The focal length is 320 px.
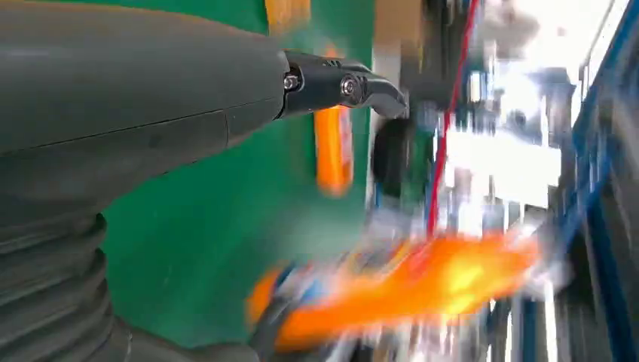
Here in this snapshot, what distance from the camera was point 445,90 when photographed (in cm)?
105.5

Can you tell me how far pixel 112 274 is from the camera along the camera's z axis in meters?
0.355

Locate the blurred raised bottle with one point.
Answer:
(399, 291)
